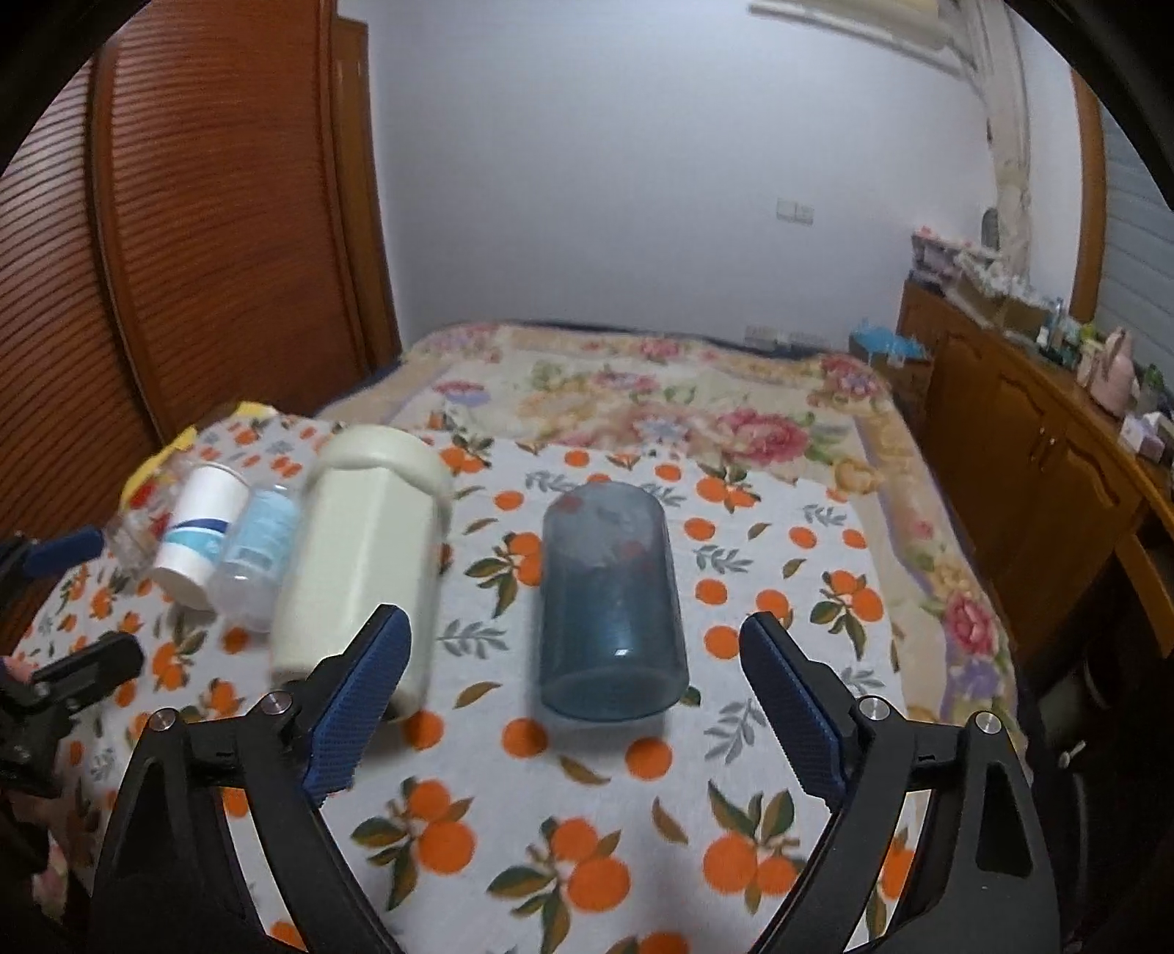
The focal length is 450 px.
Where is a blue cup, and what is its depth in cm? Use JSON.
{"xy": [609, 602], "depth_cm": 17.4}
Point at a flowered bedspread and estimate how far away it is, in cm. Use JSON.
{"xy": [660, 397], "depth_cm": 100.2}
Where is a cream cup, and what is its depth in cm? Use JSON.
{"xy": [366, 558], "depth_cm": 17.6}
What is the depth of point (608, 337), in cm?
131.6
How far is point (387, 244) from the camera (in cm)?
203.1
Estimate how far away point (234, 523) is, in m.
0.218
